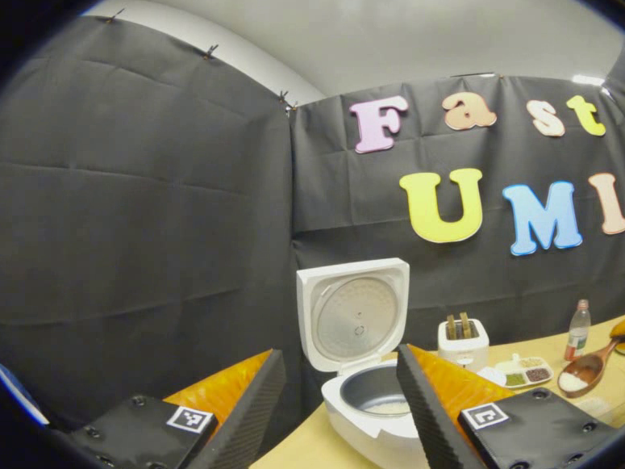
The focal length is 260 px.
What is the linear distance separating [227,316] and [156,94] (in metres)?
0.954

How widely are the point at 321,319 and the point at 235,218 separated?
64.2cm

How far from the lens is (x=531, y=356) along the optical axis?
0.510m

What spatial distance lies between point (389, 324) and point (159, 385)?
704 millimetres

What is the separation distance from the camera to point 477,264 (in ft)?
2.750

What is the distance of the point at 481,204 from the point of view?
84.7 cm

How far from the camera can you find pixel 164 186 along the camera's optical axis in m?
0.714

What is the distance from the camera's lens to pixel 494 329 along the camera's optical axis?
0.770 metres

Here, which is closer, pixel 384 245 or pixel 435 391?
pixel 435 391

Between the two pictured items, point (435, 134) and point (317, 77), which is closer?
point (435, 134)

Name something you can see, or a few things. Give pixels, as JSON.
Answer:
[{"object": "wooden spoon", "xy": [583, 370]}]

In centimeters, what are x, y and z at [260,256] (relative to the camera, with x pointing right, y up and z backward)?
(-21.8, -10.1, -104.5)

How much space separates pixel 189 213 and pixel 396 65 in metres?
2.909

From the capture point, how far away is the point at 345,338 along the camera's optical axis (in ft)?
1.660

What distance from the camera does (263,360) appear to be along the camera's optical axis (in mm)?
130

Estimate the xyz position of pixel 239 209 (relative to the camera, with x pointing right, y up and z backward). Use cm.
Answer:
(-29.3, 11.2, -99.0)

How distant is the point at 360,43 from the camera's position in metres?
1.996

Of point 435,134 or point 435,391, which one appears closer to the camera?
point 435,391
